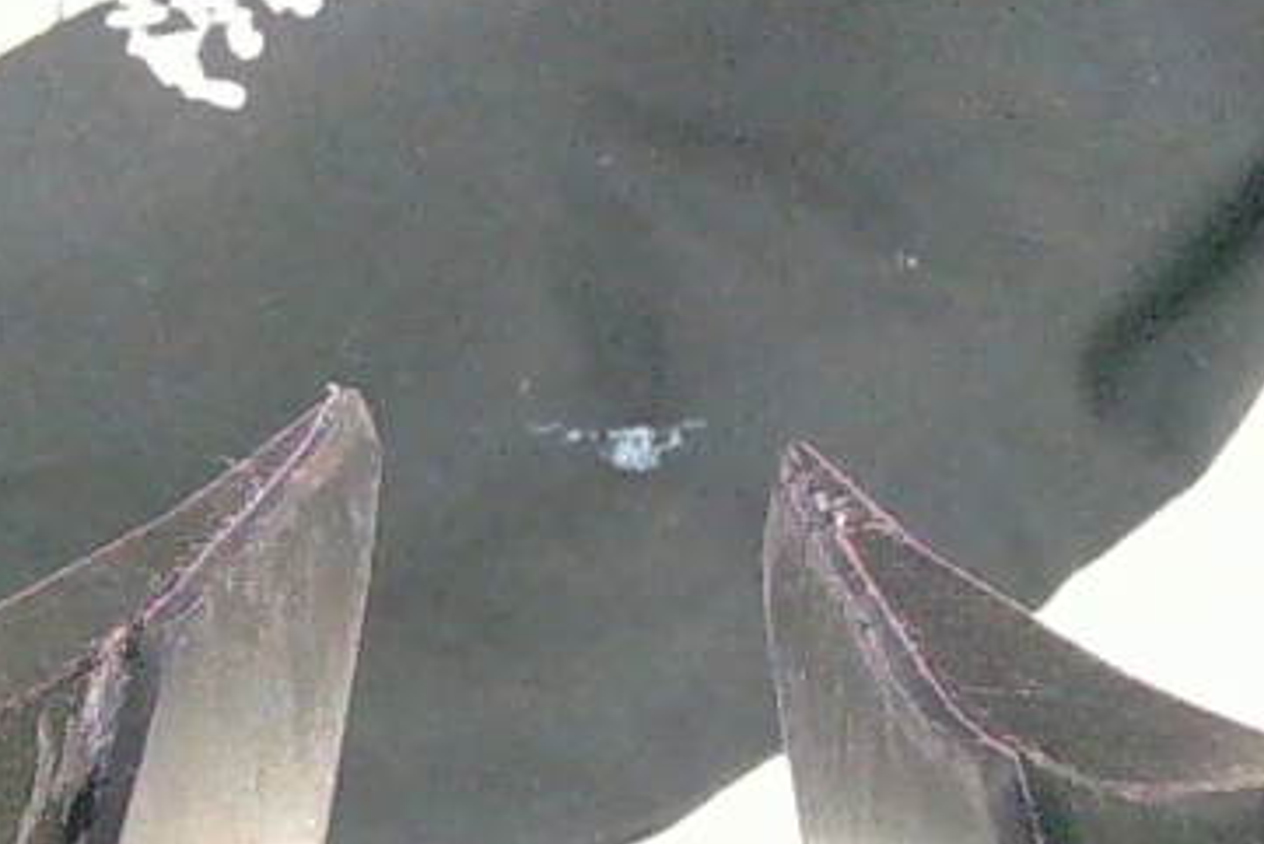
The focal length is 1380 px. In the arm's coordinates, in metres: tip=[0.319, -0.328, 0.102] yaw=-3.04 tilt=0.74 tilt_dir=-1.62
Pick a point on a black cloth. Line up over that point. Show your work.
Black cloth: at (877, 78)
Going straight down, the gripper lands at: (503, 349)
Offset right in the picture ≈ 0.058 m
Offset up in the picture ≈ 0.043 m
Picture right, in the arm's axes = (cos(yaw), sin(yaw)) = (cos(-3.04), sin(-3.04)) = (-0.995, -0.101)
Picture up, in the arm's axes = (-sin(yaw), cos(yaw)) = (0.101, -0.995)
Move = offset right × picture right + offset up × picture up = 0.058 × (-0.995, -0.101) + 0.043 × (0.101, -0.995) = (-0.053, -0.049) m
New position = tip + move = (0.319, -0.328) + (-0.053, -0.049) = (0.266, -0.377) m
Distance to move = √((-0.053)² + (-0.049)²) = 0.072 m
Lined up to begin with (within 0.02 m)? 0.072 ≥ 0.02, so no
